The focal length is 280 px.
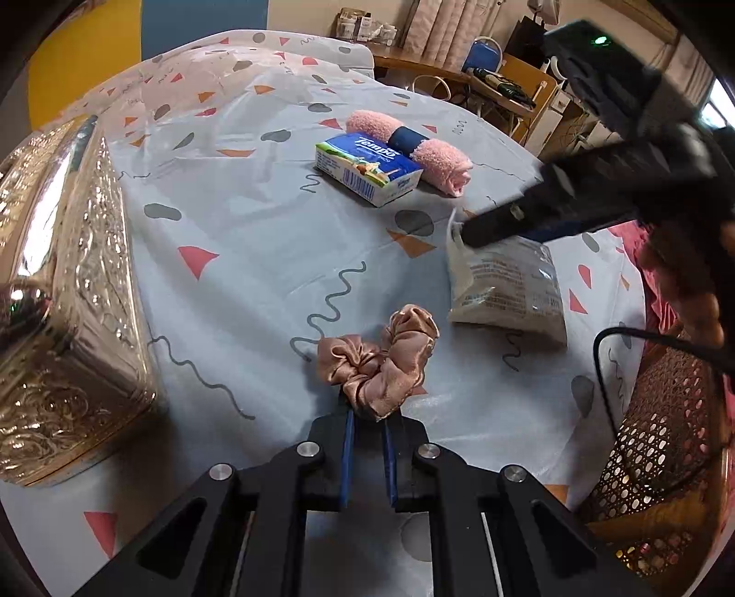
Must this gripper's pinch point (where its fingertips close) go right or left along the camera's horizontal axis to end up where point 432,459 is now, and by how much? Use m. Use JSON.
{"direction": "right", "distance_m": 0.019}

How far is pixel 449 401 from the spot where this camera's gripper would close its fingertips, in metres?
0.045

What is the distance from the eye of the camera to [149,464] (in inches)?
3.51

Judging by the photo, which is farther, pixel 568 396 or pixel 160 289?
pixel 568 396

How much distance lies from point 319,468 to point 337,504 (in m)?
0.012

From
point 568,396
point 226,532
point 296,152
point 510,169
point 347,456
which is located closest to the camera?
point 226,532

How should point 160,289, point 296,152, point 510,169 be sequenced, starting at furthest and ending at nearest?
1. point 510,169
2. point 296,152
3. point 160,289

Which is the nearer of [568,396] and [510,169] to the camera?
[568,396]

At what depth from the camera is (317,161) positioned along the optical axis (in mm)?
207

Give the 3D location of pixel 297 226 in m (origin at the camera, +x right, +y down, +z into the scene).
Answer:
(-0.044, -0.062, 0.174)

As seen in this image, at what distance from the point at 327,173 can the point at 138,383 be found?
0.202m

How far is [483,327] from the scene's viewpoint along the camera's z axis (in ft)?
0.540

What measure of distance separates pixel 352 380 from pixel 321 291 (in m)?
0.064

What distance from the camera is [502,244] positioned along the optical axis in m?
0.161

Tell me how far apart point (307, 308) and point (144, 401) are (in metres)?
0.093

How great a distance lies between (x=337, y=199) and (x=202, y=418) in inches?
6.69

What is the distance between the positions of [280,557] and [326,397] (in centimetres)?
8.8

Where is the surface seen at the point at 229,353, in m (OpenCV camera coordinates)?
(-0.065, 0.016, 0.124)

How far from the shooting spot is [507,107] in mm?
1027

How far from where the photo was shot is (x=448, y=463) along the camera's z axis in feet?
0.230

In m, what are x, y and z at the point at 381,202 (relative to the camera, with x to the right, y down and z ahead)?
(0.012, -0.088, 0.197)

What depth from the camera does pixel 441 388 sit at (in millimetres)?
140

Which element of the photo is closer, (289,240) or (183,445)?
(183,445)

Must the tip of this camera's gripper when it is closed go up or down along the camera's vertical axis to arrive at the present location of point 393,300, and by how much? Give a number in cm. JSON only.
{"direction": "up", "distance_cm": 4.7}

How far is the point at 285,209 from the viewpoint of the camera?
0.593ft

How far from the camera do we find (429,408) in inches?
5.25

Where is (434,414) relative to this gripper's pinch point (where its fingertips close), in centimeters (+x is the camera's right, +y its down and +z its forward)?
(3.5, 1.2, 0.2)
